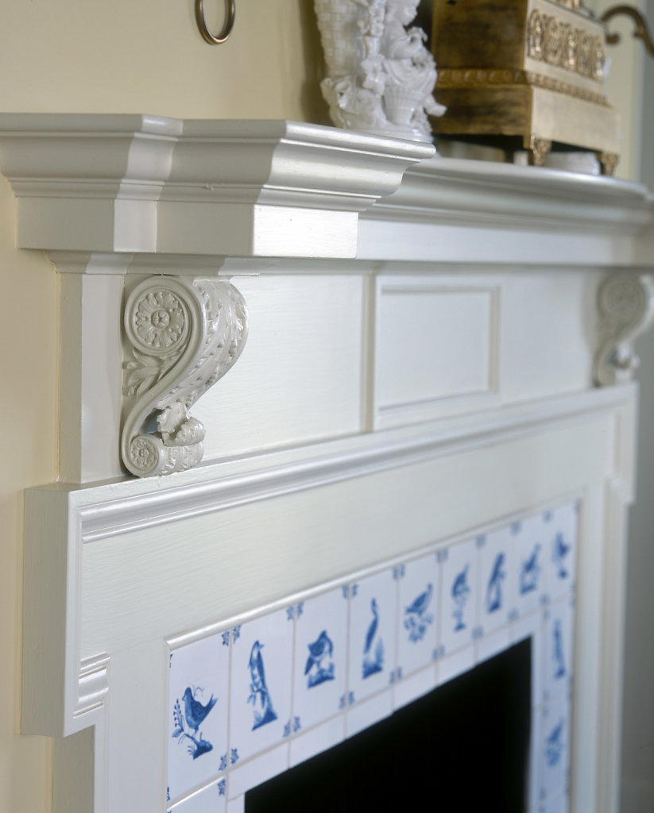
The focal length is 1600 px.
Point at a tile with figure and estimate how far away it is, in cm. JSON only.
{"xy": [196, 713], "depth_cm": 137.0}
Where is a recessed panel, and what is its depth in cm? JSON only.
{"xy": [433, 348], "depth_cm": 164.5}
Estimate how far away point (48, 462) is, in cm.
123.1
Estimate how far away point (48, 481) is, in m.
1.232
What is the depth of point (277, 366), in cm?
141.7
